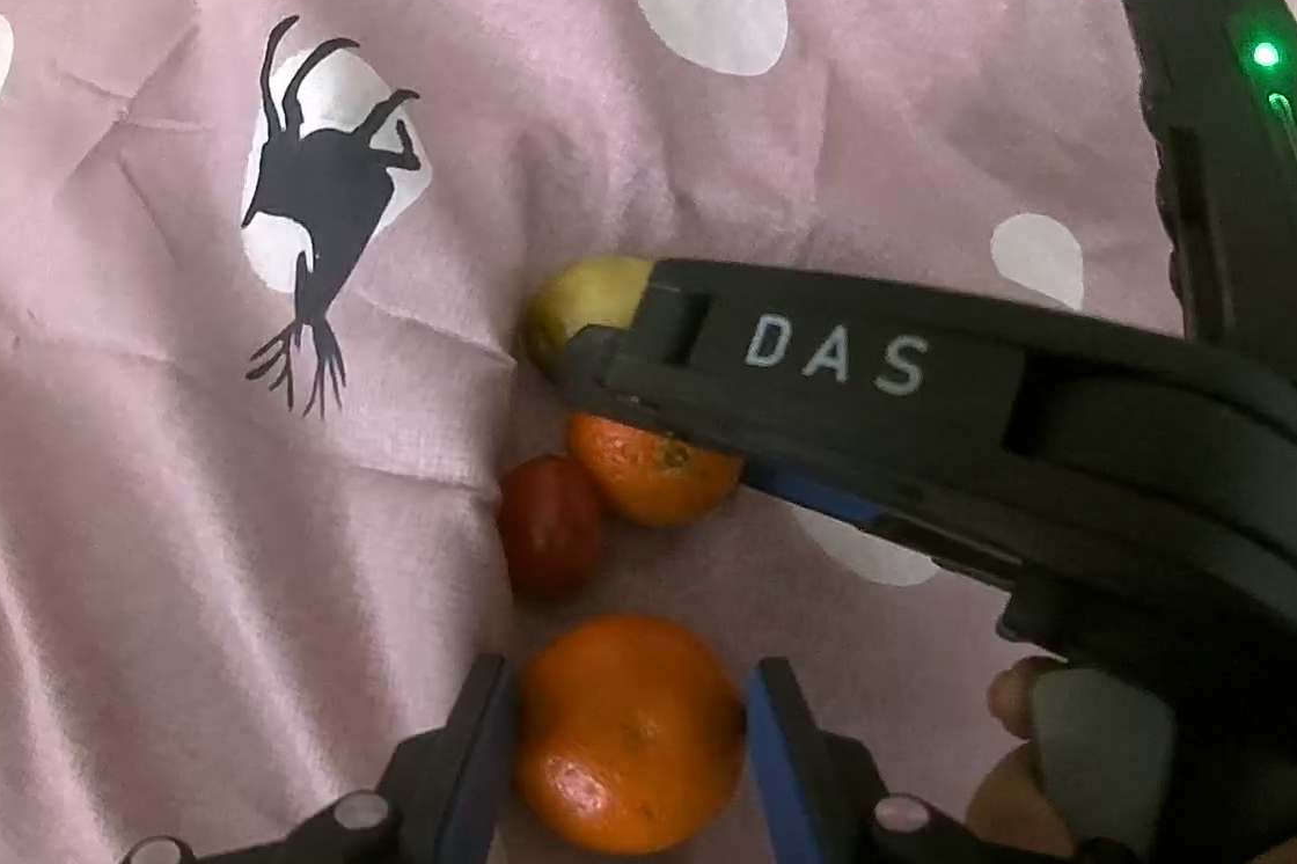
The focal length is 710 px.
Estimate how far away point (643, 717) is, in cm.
11.7
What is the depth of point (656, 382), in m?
0.085
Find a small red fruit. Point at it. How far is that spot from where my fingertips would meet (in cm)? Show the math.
Where the fingertips would meet: pixel (640, 686), depth ≈ 13.1 cm
Small red fruit: pixel (552, 526), depth ≈ 15.2 cm
Ahead = object depth - fingertip depth = 15.2 - 13.1 = 2.1 cm
Right of the fingertips ≈ -1.9 cm
Down from the fingertips ≈ -2.9 cm
Distance = √(ahead² + right² + down²) = √(2.1² + (-1.9)² + (-2.9)²) = 4.1 cm
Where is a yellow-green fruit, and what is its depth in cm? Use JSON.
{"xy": [587, 300], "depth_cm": 17.0}
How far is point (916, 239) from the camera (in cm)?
23.4
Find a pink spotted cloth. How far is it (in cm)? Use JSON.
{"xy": [118, 555], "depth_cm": 12.6}
